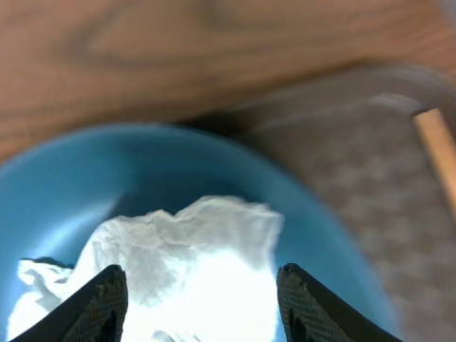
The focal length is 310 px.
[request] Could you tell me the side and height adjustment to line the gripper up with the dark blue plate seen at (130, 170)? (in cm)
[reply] left: 3.3 cm, up: 0.6 cm
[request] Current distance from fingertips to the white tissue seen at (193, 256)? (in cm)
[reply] 4.2 cm
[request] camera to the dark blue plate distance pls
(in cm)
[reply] 15.3 cm
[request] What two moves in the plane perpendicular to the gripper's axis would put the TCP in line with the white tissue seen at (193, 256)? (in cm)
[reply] left: 0.2 cm, down: 2.2 cm
